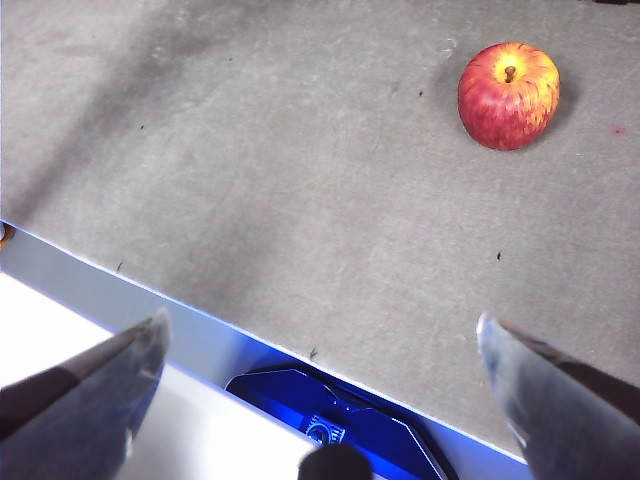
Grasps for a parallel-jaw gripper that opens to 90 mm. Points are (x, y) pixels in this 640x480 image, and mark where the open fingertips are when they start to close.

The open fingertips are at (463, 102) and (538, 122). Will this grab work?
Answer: No

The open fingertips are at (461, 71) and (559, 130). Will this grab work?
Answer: Yes

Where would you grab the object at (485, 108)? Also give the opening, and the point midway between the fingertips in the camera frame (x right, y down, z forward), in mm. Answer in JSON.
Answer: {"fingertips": [[444, 101], [572, 102]], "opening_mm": 90, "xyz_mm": [134, -103, 341]}

